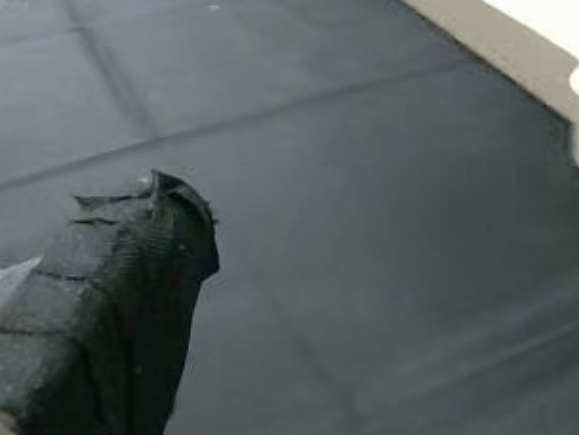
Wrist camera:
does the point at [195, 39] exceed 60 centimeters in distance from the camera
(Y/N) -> N
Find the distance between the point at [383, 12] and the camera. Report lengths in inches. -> Close to 19.3 inches.
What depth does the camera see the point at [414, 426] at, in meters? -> Depth: 0.207 meters.
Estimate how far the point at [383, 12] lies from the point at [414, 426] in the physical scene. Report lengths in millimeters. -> 343 millimeters
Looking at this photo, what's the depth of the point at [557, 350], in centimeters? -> Roughly 21.9 centimeters from the viewpoint.
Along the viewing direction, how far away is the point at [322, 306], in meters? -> I'd say 0.253 meters.
